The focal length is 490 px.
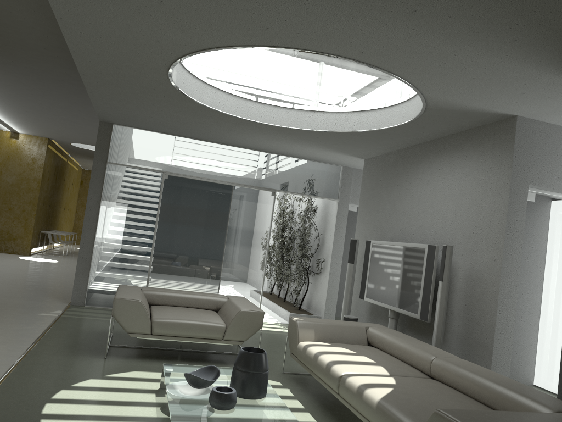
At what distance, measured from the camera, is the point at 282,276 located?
928 centimetres

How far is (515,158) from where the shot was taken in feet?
14.3

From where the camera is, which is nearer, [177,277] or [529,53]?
[529,53]

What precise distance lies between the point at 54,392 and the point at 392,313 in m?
3.57

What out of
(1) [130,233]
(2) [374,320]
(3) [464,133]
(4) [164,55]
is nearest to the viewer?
(4) [164,55]

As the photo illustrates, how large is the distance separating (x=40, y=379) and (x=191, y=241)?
3822mm

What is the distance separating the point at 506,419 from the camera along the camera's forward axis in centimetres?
239

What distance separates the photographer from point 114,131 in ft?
23.7

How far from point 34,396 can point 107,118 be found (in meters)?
4.47

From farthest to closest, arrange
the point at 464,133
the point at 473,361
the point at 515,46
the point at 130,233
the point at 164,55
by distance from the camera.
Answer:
1. the point at 130,233
2. the point at 464,133
3. the point at 473,361
4. the point at 164,55
5. the point at 515,46

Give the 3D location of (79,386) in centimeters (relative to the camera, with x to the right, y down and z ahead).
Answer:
(-154, 134, 372)

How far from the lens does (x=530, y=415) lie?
252cm

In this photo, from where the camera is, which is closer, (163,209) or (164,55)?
(164,55)

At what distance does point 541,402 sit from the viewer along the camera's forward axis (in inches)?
110

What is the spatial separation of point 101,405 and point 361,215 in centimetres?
472

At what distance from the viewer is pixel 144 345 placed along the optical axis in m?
5.21

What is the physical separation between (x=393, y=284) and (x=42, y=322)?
410cm

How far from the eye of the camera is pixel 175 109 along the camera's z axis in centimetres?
586

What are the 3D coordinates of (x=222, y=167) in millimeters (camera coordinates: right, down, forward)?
(-927, -686, 7648)

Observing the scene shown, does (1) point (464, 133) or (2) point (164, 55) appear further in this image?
(1) point (464, 133)

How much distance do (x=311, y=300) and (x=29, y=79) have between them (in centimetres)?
591

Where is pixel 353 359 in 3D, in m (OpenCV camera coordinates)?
(0.59, 1.20, 3.96)

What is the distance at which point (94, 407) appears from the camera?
3.34 m
